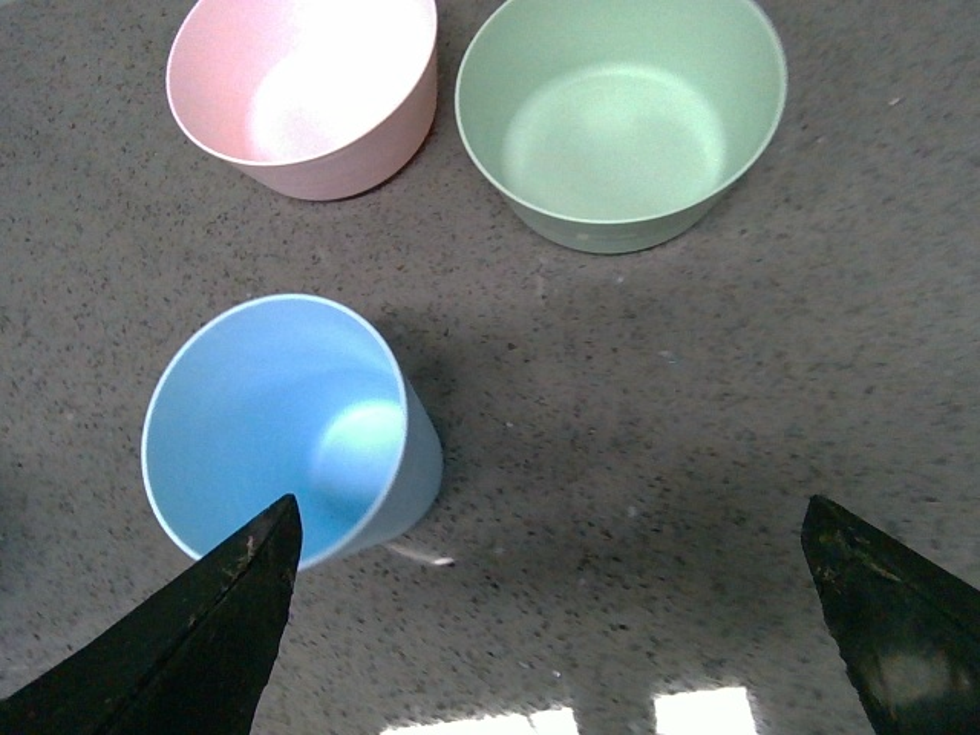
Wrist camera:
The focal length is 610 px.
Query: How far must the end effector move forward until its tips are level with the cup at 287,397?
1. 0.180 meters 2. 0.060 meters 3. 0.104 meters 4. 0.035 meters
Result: 3
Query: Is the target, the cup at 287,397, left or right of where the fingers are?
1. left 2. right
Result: 1
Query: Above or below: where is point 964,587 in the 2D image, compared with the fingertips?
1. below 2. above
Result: 1
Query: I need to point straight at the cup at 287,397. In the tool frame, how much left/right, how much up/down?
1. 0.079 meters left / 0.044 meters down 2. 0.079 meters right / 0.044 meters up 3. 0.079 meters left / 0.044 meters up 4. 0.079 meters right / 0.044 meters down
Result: 1
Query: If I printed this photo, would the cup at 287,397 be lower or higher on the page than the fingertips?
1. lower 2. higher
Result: 2
